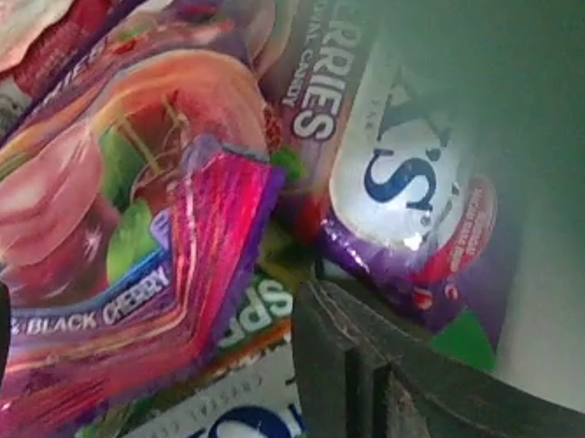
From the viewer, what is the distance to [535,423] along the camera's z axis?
0.246ft

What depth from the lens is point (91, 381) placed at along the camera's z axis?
16.4cm

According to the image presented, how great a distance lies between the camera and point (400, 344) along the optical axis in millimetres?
108

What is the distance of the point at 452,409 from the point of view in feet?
0.264

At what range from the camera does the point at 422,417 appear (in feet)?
0.269

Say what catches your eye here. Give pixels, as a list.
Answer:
- pink packet [128, 230]

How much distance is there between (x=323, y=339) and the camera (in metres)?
0.125

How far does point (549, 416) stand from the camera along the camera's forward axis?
0.258 feet
